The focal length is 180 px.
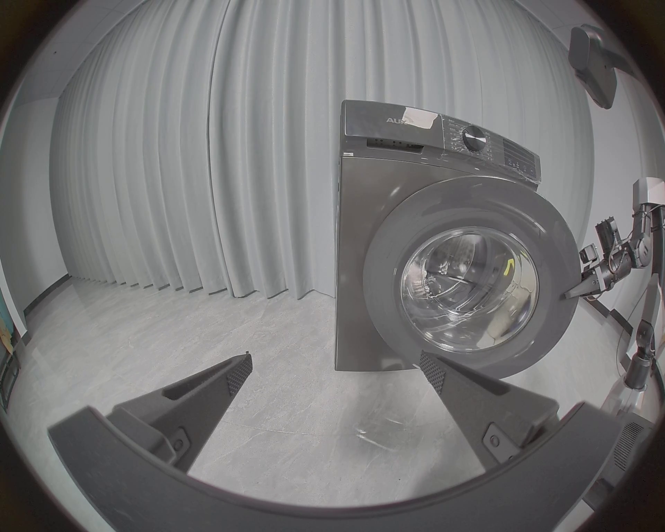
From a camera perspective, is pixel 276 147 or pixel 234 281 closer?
pixel 276 147

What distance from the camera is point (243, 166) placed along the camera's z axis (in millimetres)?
773

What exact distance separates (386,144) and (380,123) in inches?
1.74

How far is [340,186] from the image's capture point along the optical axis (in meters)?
0.362

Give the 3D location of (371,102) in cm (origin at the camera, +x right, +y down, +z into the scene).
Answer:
(7.9, -32.9, 28.0)

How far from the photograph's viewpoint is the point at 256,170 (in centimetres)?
78.9

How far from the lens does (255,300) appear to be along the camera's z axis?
106.5 centimetres

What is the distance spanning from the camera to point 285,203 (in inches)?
33.78

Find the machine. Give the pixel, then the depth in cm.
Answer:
[416,208], 34.3 cm

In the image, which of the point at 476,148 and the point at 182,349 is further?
the point at 182,349

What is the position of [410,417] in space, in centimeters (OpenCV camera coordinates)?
(26.5, 51.4, 46.8)

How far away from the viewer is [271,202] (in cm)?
89.7

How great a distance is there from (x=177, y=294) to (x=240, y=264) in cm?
62.2

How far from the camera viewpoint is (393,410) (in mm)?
500

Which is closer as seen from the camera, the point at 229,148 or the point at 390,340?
the point at 390,340

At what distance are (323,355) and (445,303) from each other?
52.4 centimetres

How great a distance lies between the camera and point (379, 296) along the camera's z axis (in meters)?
0.444

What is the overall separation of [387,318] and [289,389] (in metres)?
0.451
